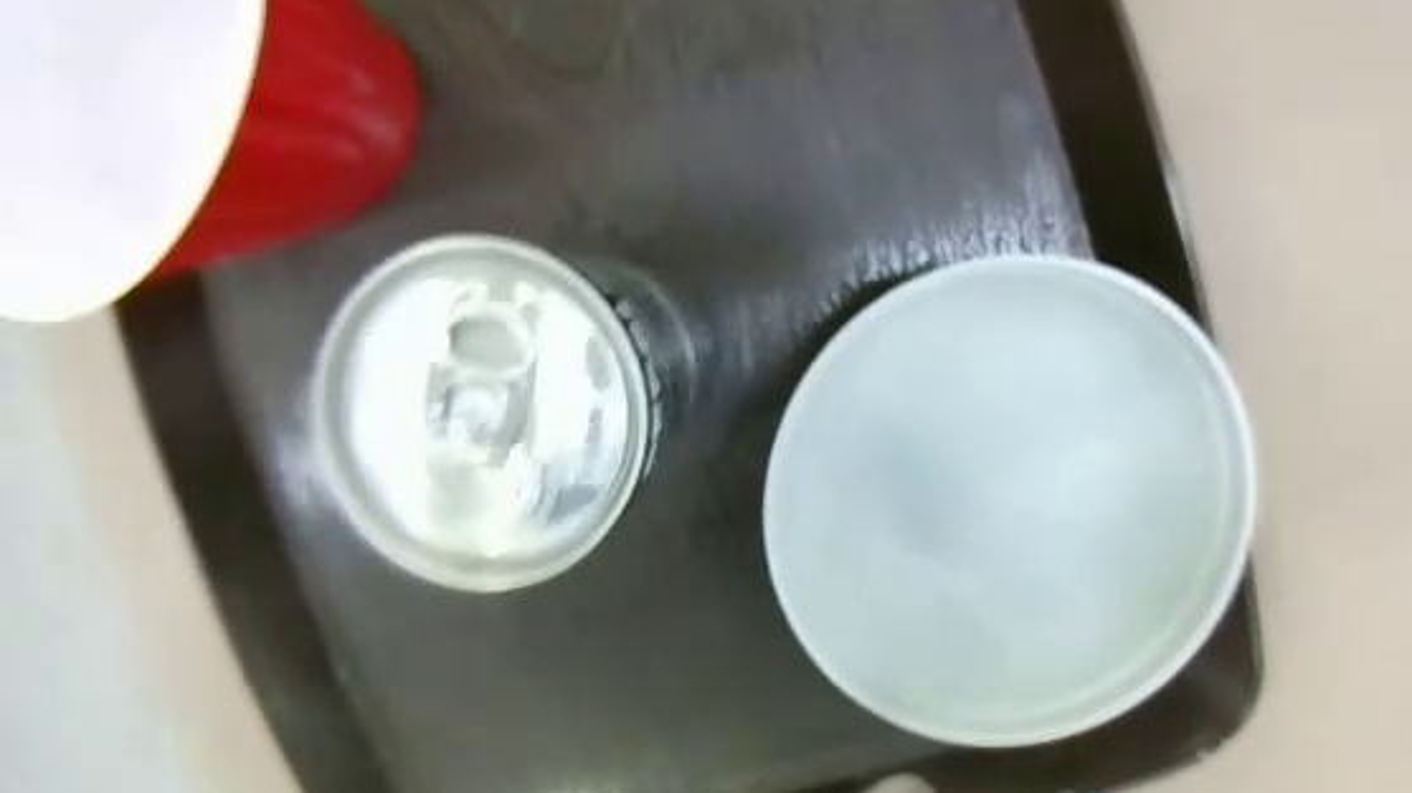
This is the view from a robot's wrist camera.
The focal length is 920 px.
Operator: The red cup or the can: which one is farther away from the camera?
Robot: From the camera's viewpoint, the farther of the red cup and the can is the red cup.
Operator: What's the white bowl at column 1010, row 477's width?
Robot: The real width of the white bowl at column 1010, row 477 is roughly 0.13 meters.
